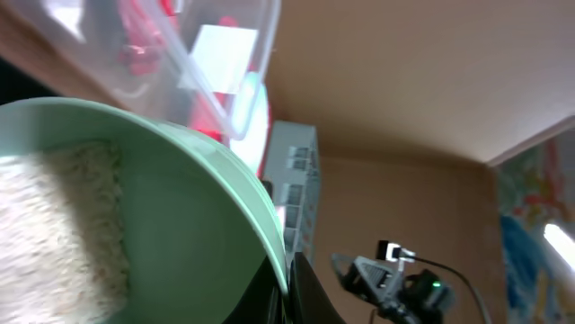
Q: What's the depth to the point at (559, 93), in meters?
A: 0.651
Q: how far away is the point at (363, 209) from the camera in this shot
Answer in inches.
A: 44.0
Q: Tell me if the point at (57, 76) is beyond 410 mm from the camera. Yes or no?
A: No.
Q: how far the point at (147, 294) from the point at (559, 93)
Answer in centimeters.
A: 88.0
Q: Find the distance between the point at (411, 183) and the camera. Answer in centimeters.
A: 111.3
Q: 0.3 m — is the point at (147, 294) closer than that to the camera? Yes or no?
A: Yes.
